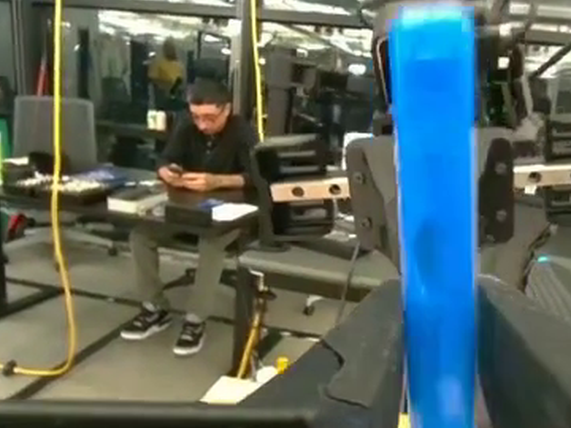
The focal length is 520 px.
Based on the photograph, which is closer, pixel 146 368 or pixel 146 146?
pixel 146 368

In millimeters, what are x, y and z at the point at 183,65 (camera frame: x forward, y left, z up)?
(3761, 694, 1041)

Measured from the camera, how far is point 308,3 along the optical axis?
11.025ft

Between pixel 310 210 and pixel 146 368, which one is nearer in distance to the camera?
pixel 310 210

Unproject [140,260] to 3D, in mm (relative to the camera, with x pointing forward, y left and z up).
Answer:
(2946, 759, -251)

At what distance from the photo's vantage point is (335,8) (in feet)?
10.919

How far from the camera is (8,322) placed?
300.8 cm

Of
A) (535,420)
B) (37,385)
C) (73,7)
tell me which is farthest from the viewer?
(73,7)

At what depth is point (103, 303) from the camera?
324.3 cm

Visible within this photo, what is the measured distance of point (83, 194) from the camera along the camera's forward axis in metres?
2.252

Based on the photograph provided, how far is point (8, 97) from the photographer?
3.944 metres

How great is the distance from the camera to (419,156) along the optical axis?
0.249 feet

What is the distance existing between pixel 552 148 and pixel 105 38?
406.0cm

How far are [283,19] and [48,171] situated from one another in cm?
173.4

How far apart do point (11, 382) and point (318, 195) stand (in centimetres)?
258.7

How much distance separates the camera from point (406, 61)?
73 mm

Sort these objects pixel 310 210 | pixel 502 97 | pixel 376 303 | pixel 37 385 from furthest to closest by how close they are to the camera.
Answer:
1. pixel 37 385
2. pixel 310 210
3. pixel 502 97
4. pixel 376 303

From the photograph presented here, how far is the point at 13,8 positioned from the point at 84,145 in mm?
1078

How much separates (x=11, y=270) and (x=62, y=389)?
5.120 feet

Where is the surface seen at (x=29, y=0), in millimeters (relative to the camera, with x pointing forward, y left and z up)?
(3733, 1674, 1425)

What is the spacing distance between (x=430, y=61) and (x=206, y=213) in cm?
202.1

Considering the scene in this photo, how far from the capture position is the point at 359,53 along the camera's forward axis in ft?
10.968

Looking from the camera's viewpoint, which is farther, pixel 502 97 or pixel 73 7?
pixel 73 7
